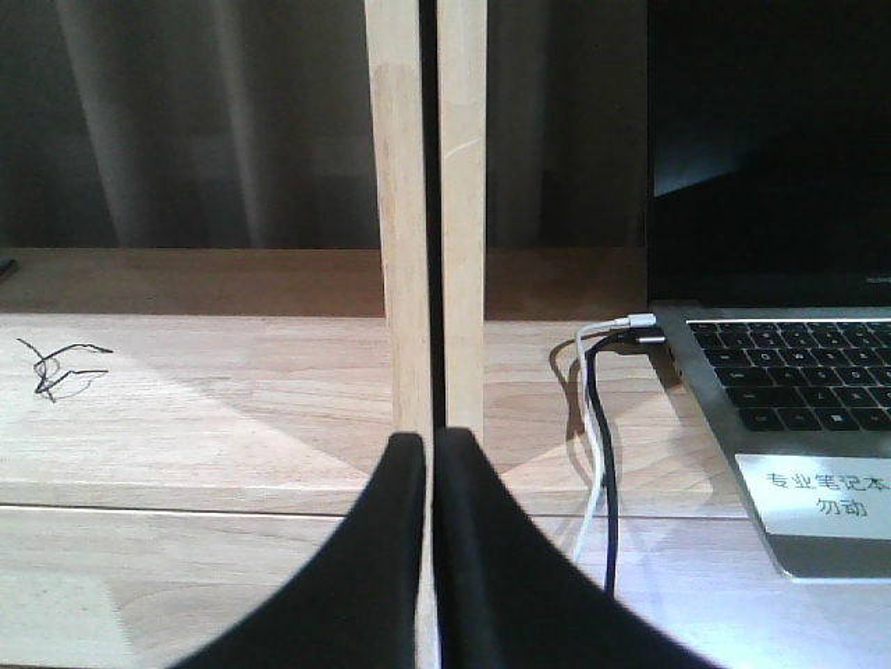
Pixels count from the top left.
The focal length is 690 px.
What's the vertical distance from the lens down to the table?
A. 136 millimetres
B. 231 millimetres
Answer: B. 231 millimetres
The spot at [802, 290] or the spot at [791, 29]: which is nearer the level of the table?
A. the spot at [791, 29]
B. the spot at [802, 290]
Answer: B. the spot at [802, 290]
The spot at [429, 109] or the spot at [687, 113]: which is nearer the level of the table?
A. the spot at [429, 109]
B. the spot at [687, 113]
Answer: B. the spot at [687, 113]
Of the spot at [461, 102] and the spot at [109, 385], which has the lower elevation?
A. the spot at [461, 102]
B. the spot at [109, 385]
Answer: B. the spot at [109, 385]
